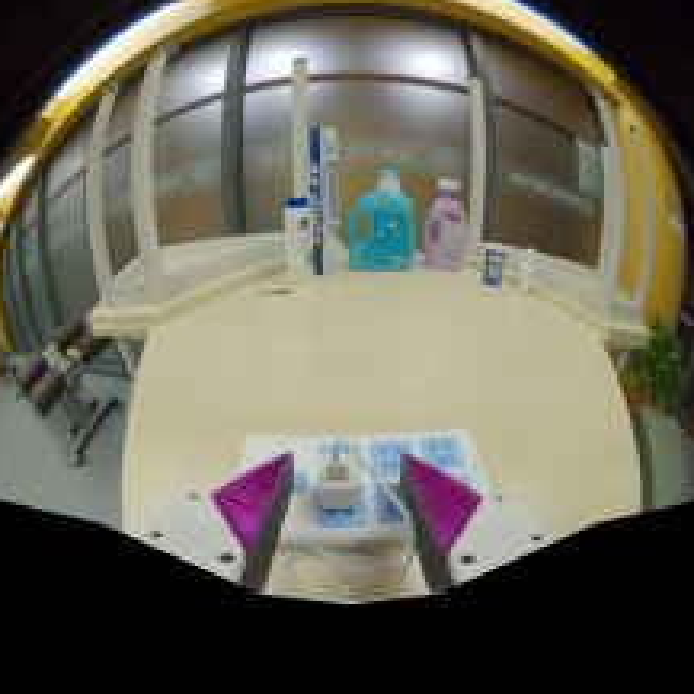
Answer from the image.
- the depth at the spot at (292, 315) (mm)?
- 505 mm
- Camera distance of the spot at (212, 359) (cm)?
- 38.2 cm
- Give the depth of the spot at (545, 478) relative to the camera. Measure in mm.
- 202 mm
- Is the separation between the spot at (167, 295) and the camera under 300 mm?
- No
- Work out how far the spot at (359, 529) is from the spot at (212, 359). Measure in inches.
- 12.7 in
